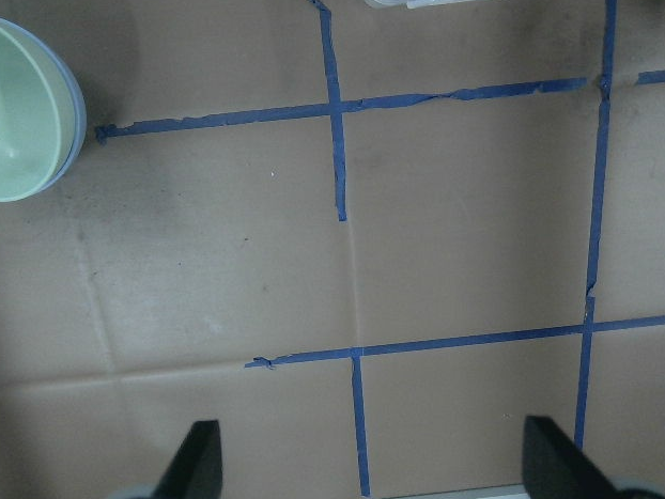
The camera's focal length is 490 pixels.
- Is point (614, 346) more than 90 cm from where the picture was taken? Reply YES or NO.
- NO
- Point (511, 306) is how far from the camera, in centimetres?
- 49.0 cm
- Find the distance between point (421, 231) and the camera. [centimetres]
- 46.3 cm
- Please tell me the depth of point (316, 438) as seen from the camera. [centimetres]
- 53.2 cm
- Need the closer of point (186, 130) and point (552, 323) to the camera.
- point (186, 130)
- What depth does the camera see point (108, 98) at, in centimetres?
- 42.1 cm
